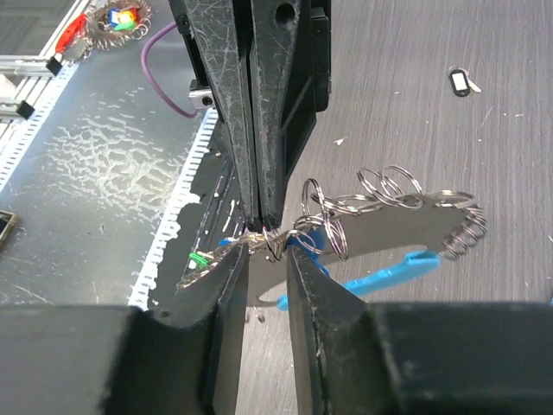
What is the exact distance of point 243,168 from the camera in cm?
13.5

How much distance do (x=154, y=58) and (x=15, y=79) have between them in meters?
0.331

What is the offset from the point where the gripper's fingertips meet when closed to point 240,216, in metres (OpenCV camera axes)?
(-0.042, -0.010, 0.336)

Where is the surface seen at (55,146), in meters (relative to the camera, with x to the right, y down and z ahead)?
(-0.397, -0.119, 0.617)

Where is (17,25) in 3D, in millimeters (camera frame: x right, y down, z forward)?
(-618, -452, 819)

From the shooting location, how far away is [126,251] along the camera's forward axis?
1.631 feet

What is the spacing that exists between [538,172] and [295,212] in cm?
31.4

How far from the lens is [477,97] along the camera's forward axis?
0.488 metres

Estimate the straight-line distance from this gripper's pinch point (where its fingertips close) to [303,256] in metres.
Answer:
0.028

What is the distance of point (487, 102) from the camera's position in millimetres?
481

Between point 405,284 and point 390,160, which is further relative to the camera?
point 390,160

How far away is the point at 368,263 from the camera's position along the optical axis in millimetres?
424

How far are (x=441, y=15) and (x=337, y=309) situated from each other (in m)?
0.657

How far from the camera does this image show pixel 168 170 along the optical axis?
543 mm

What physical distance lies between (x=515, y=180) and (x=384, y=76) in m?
0.243

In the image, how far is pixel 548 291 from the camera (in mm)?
372

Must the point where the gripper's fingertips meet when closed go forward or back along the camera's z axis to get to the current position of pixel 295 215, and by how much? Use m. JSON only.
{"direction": "forward", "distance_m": 0.321}

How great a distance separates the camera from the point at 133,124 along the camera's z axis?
23.63 inches

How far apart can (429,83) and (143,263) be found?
503 mm

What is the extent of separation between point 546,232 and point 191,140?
0.505m

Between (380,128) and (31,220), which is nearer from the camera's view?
(380,128)

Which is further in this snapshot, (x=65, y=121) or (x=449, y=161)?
(x=65, y=121)

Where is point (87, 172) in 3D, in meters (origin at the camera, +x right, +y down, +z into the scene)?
(-0.314, -0.066, 0.575)

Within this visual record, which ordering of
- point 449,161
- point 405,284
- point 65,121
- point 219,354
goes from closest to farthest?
point 219,354, point 405,284, point 449,161, point 65,121

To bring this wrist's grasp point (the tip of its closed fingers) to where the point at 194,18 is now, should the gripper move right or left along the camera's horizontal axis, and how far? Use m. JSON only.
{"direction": "left", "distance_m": 0.027}

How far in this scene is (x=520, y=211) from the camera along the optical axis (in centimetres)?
41.2

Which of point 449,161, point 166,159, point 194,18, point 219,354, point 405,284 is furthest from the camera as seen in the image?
point 166,159
